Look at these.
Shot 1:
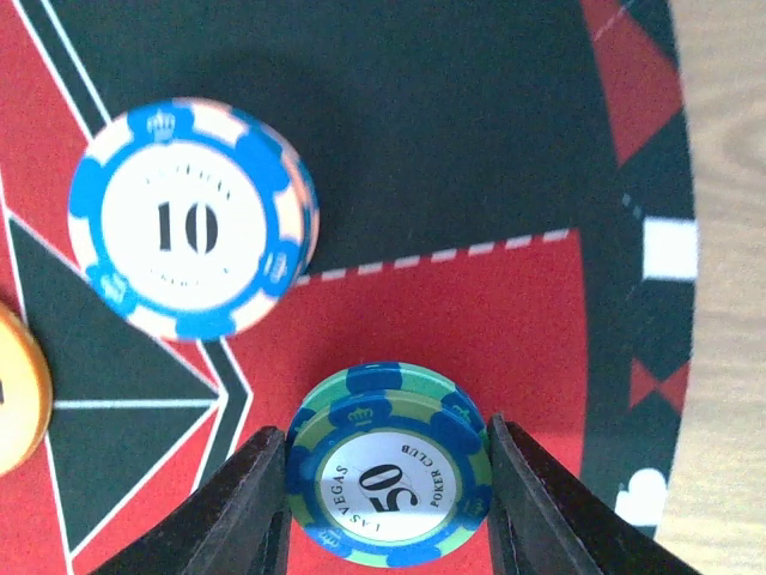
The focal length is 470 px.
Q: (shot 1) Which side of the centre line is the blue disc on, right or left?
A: left
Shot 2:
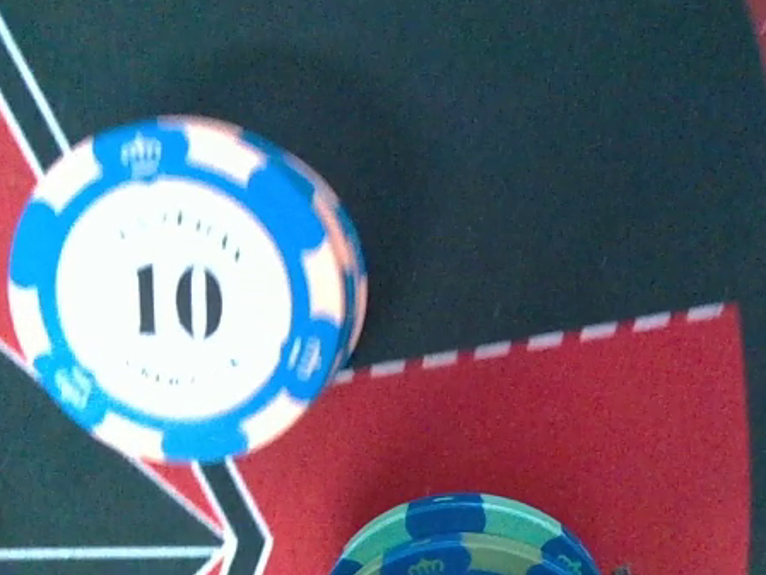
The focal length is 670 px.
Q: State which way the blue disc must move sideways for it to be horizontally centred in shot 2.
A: right
